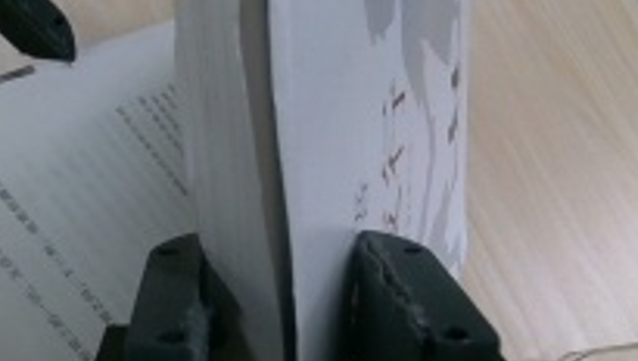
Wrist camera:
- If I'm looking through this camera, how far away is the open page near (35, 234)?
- 15.8 centimeters
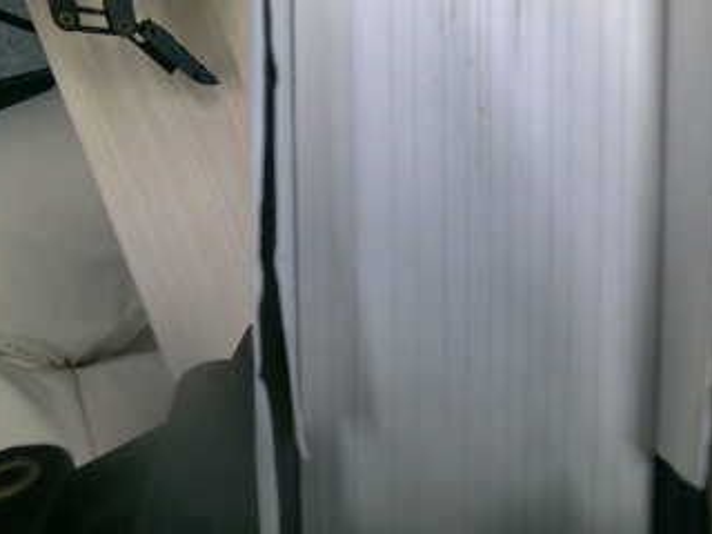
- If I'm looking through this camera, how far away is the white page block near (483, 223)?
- 6.0 centimeters
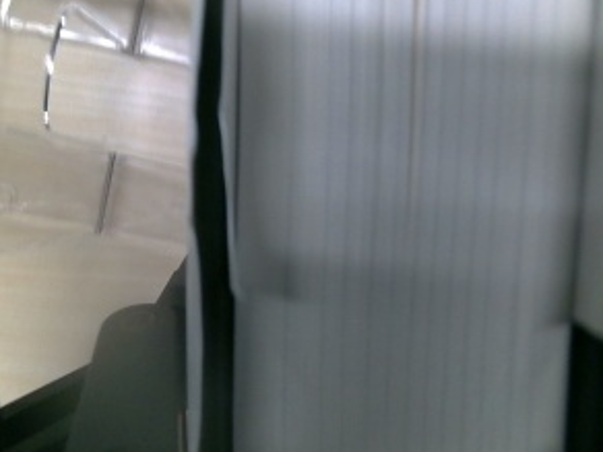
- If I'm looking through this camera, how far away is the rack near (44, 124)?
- 24.7 centimeters
